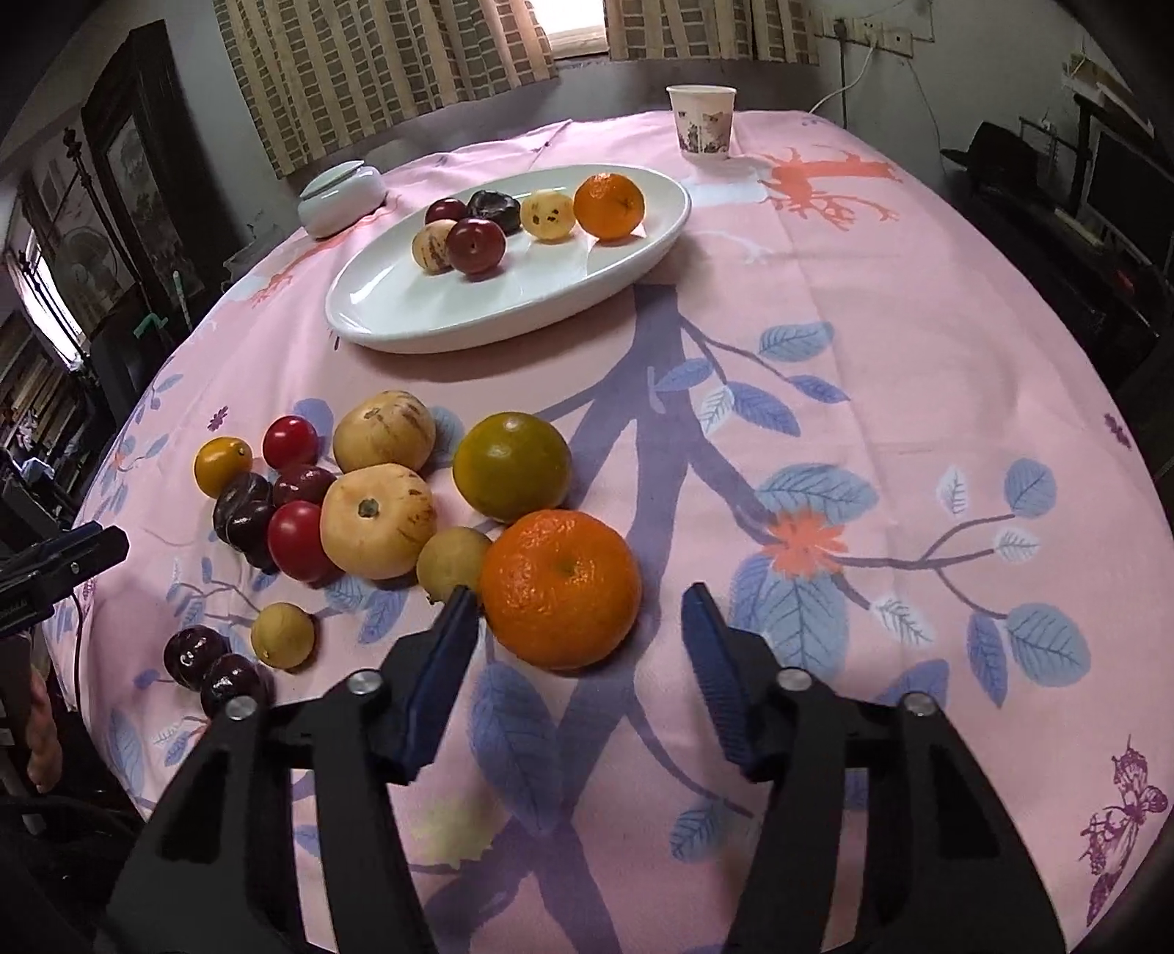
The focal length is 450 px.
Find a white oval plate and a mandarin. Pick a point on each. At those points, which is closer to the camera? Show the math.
White oval plate: at (381, 303), depth ≈ 28.0 cm
Mandarin: at (560, 577), depth ≈ 11.3 cm
Depths: 11.3 < 28.0
Closer to the camera: mandarin
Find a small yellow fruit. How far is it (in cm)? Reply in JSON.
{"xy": [283, 634], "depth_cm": 13.2}
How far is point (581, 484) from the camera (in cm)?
16.8
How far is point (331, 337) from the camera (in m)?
0.28
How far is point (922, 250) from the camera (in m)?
0.21
